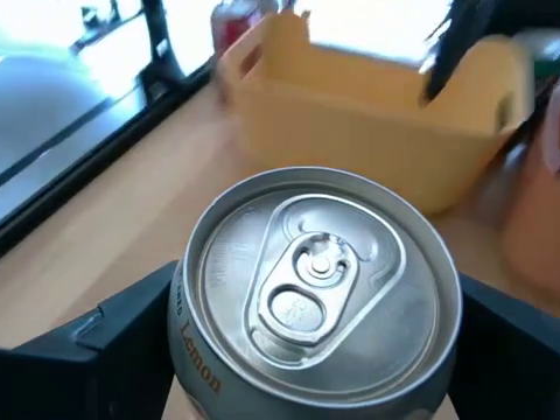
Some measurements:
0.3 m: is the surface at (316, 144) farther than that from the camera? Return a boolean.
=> true
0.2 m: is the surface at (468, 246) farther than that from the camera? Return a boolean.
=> true
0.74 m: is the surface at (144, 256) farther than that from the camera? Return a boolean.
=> false
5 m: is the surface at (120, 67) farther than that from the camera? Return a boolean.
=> false
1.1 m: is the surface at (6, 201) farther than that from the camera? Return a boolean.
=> true
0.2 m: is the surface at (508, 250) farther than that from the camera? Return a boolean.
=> true
